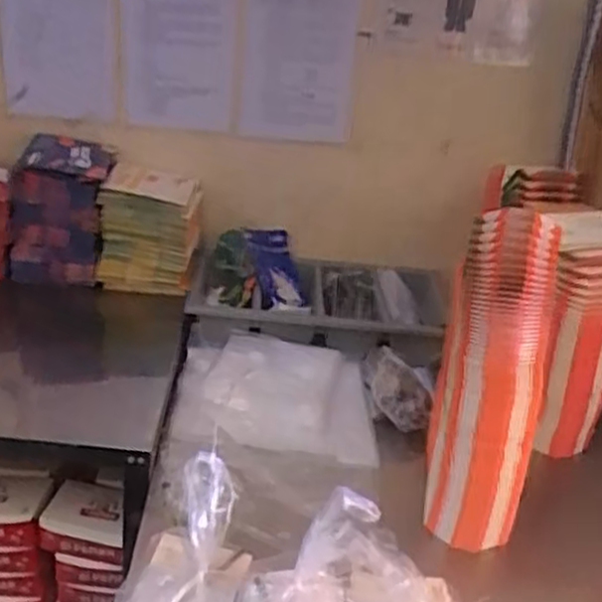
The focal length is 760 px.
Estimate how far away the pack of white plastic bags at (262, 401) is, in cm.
124.1
